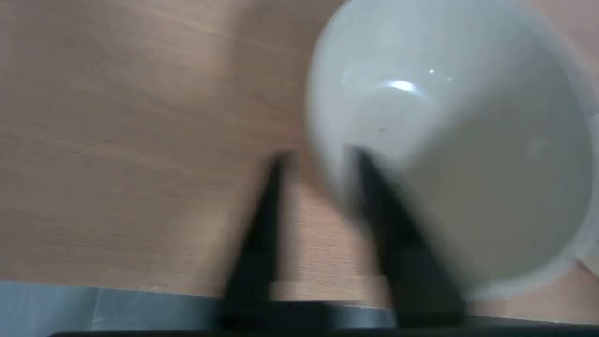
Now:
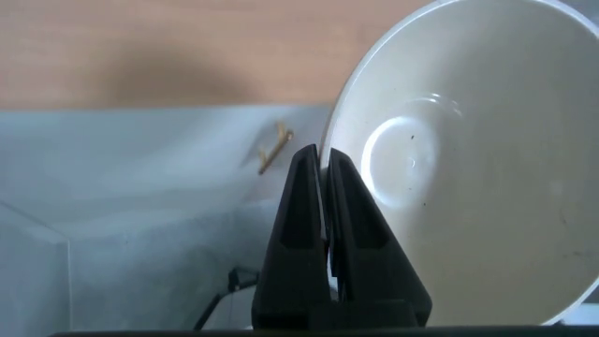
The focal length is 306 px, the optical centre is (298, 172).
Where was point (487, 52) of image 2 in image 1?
out of view
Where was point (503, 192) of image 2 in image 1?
out of view
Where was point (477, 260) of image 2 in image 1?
out of view
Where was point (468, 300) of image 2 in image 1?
out of view
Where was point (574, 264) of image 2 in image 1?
out of view
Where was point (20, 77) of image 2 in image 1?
out of view
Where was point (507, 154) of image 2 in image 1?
out of view
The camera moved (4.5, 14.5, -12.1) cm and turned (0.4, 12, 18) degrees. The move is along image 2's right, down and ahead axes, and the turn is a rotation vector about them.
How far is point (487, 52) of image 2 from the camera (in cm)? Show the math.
In image 1: out of view, so can't triangulate
Estimated depth ≈ 13.7 cm
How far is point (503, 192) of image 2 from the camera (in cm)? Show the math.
In image 1: out of view, so can't triangulate
Estimated depth ≈ 15.6 cm
